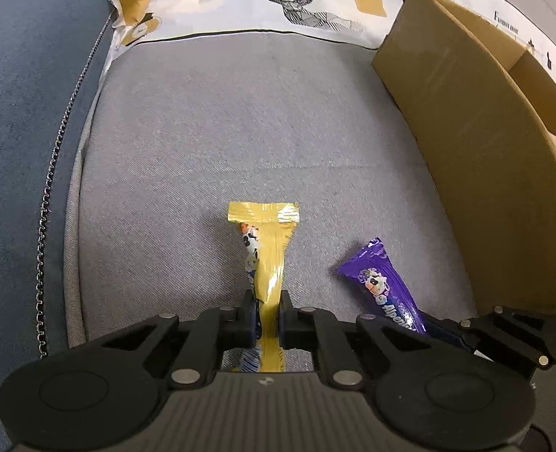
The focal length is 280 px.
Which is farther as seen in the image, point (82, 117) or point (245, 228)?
point (82, 117)

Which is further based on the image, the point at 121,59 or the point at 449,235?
the point at 121,59

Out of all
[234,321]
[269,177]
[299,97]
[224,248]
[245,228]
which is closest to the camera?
[234,321]

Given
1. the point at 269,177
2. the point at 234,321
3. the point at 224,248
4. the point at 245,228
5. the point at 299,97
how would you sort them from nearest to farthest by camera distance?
1. the point at 234,321
2. the point at 245,228
3. the point at 224,248
4. the point at 269,177
5. the point at 299,97

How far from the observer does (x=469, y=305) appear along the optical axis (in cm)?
19.9

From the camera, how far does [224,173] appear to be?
0.203 metres

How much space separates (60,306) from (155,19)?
365mm

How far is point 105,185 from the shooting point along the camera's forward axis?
187mm

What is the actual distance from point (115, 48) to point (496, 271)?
1.633 feet

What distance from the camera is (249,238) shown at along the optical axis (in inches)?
5.41

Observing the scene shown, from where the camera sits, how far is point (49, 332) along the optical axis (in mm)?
115

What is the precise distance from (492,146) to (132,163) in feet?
0.949

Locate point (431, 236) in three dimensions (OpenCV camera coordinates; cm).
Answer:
(13.6, 0.9, 21.6)

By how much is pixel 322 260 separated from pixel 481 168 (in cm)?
15.6

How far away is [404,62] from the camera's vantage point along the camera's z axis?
239 millimetres

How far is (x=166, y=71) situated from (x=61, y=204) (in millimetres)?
174

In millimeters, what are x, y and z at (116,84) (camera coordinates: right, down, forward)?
(-173, -155, 232)

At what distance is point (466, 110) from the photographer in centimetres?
18.0

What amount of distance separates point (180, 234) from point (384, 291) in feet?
0.460

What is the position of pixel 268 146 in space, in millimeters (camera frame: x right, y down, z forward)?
(-8, -65, 219)

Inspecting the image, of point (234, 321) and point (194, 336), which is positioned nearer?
point (194, 336)

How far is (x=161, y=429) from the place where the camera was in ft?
0.130

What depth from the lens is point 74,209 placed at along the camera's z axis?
0.569 ft
